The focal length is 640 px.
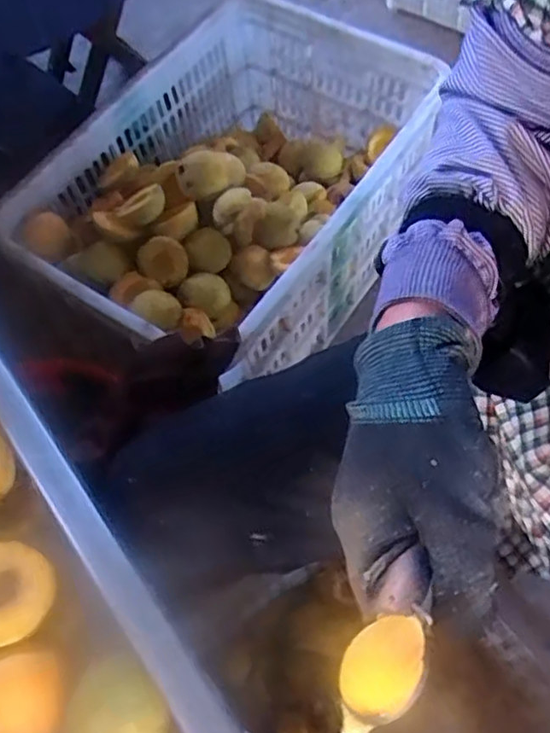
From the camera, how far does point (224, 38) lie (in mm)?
887

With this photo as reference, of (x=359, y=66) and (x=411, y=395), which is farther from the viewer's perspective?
(x=359, y=66)

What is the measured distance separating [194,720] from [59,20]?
0.866 m

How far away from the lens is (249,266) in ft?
2.461

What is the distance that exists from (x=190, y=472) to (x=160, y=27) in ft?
3.482

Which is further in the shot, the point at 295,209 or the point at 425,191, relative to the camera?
the point at 295,209

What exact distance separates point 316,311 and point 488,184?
0.511 meters

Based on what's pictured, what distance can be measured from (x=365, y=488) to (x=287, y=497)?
0.158m

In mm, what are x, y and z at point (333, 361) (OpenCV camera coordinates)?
(42, -4, 456)

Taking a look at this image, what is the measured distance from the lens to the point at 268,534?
1.277 ft

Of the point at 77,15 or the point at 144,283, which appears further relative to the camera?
the point at 77,15

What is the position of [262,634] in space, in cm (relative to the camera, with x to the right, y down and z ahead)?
(-1.2, 26.1, 61.9)

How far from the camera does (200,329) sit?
709 millimetres

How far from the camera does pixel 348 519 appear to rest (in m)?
0.253

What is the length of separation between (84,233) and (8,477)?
0.409 metres

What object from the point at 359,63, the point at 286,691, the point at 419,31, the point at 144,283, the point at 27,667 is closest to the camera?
the point at 27,667

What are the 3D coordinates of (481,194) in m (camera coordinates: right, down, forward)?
(0.100, -0.084, 0.309)

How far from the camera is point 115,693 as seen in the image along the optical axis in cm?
36.1

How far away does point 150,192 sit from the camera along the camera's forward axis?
708 mm

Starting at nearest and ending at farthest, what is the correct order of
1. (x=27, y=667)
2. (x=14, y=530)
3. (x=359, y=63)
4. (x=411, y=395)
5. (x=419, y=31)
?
(x=411, y=395), (x=27, y=667), (x=14, y=530), (x=359, y=63), (x=419, y=31)

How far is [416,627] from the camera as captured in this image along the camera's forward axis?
0.682 feet

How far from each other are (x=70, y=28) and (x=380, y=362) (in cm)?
84.6

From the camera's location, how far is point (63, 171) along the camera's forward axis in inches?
29.95
